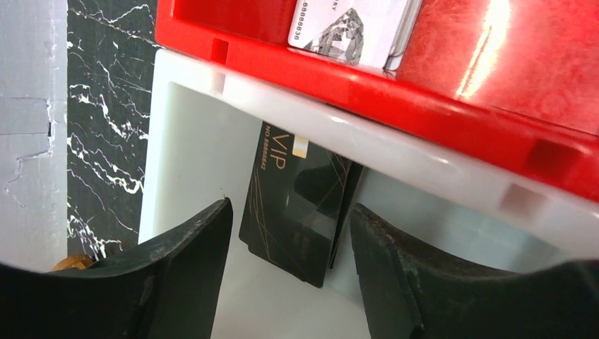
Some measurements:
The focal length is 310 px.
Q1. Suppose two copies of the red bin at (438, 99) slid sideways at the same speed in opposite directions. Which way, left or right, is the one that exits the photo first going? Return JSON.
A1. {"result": "right"}

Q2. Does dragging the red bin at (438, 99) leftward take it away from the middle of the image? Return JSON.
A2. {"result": "no"}

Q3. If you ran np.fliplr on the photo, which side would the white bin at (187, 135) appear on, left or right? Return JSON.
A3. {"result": "right"}

